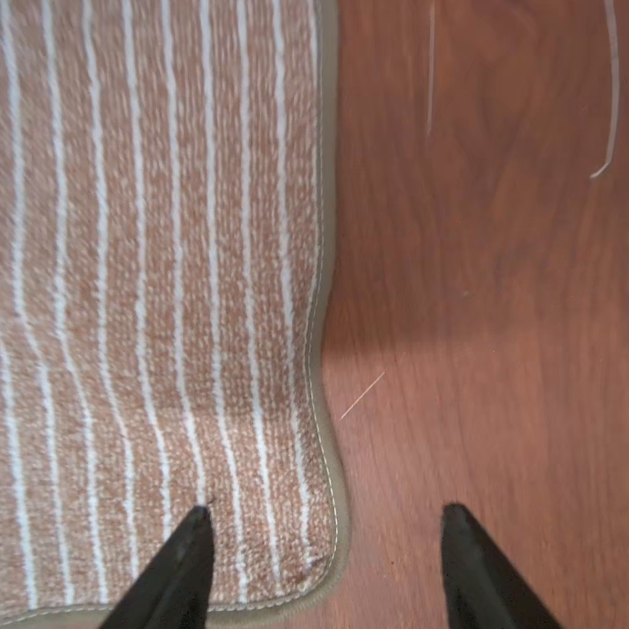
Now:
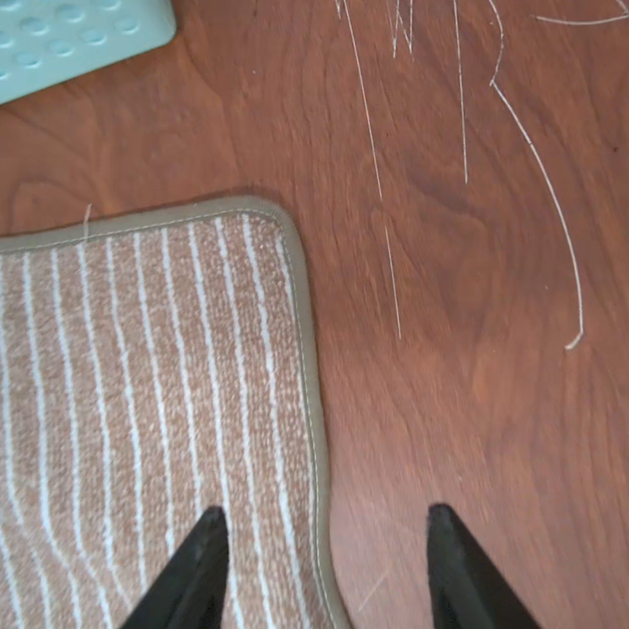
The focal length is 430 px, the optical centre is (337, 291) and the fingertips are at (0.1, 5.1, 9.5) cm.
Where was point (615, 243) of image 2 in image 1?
out of view
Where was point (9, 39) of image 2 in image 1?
out of view
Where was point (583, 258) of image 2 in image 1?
[625, 85]
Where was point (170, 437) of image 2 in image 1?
[147, 198]
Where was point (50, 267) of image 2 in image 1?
out of view
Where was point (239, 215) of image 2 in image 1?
out of view
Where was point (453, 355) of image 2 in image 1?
[480, 164]
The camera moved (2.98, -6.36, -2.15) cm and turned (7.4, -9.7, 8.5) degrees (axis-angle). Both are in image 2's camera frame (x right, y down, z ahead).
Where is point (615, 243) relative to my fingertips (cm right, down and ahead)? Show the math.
Match in image 1: out of view, so can't triangulate
Depth ≈ 18.8 cm
Right of the camera = (x - centre x) * depth / focal length = (615 - 337) * 18.8 / 430 = 12.2 cm
Down from the camera = (y - centre y) * depth / focal length = (243 - 291) * 18.8 / 430 = -2.1 cm
From the fingertips = (right, down, depth) - fingertips = (12.2, -2.1, 18.8) - (0.1, 5.1, 9.5) = (12.1, -7.2, 9.3) cm
Would closing now pinch that exact spot? no
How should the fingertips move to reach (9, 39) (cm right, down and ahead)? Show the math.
Match in image 1: out of view, so can't triangulate
Depth ≈ 17.4 cm
Right of the camera ≈ -13.3 cm
Down from the camera ≈ -9.6 cm
From the fingertips = (right, down, depth) - fingertips = (-13.3, -9.6, 17.4) - (0.1, 5.1, 9.5) = (-13.4, -14.7, 7.9) cm
Would closing now pinch that exact spot? no
